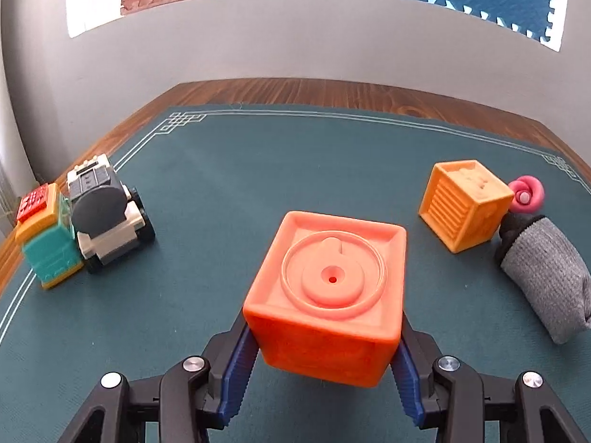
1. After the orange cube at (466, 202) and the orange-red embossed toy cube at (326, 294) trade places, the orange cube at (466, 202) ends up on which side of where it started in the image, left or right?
left
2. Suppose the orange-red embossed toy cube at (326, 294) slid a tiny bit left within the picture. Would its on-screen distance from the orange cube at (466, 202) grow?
yes
